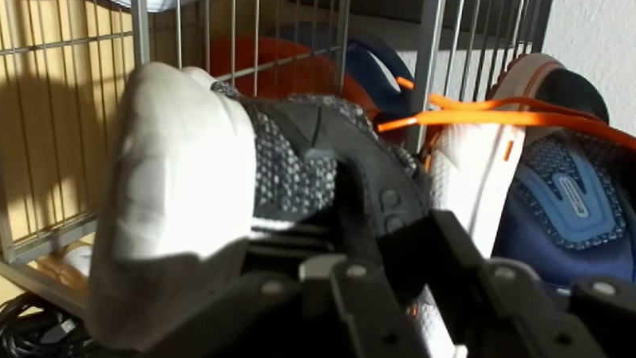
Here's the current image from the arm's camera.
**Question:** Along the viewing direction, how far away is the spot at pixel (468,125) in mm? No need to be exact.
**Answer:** Approx. 316 mm

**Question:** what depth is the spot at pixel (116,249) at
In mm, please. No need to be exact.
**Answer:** Approx. 146 mm

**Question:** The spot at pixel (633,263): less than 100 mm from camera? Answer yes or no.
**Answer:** No

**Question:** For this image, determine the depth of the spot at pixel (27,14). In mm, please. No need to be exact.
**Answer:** Approx. 538 mm

